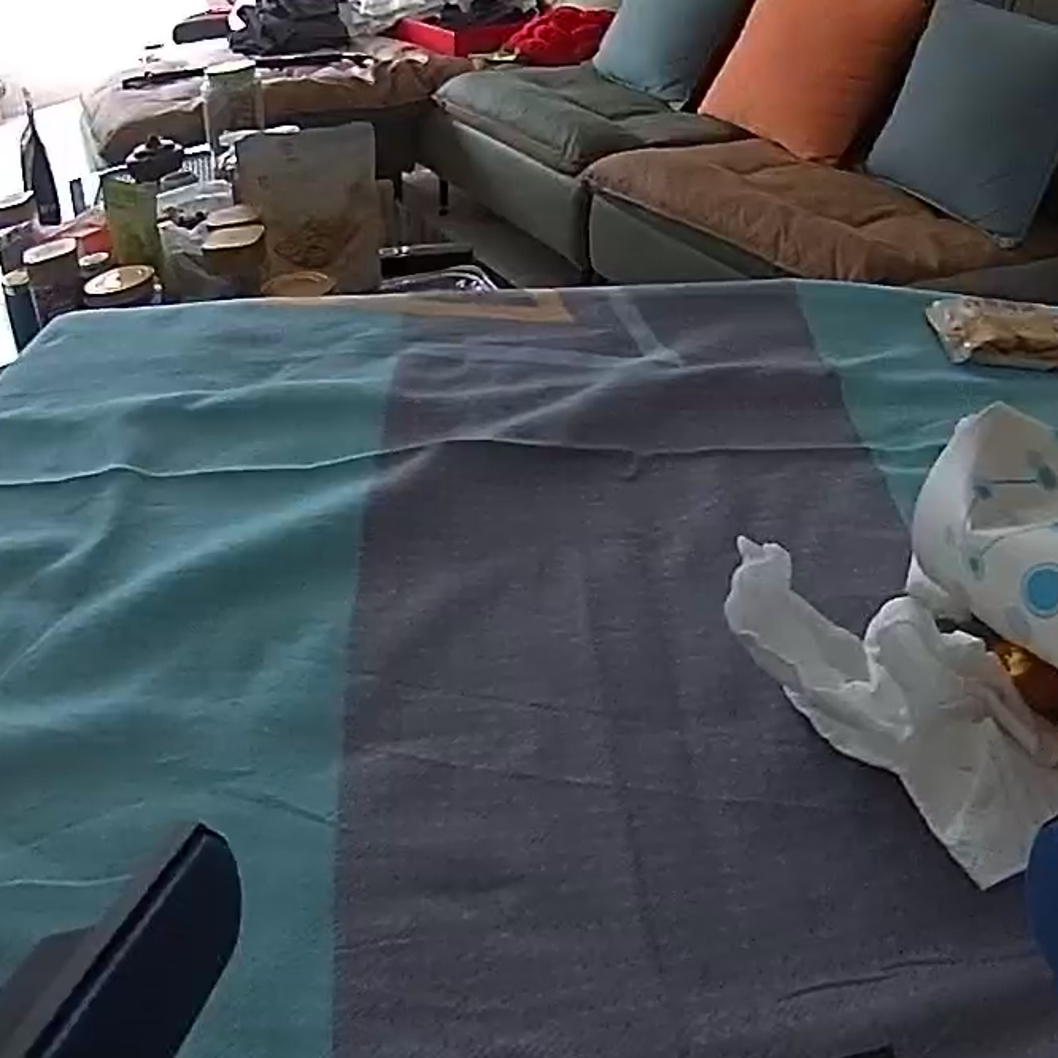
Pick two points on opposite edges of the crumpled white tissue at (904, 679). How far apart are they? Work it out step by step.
Actual size ~ 3.7 cm
Endpoints: (837, 750), (949, 633)
Apparent size = sqrt((949 - 837)**2 + (750 - 633)**2) = 162 px
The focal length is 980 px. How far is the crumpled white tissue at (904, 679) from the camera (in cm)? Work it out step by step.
Distance from the camera = focal length * actual size / apparent size = 980 * 3.7 / 162 = 22.4 cm
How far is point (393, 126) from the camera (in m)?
2.31
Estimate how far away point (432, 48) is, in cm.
245.7
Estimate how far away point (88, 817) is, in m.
0.20
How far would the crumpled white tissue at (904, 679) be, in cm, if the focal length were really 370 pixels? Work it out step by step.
Distance from the camera = focal length * actual size / apparent size = 370 * 3.7 / 162 = 8.5 cm
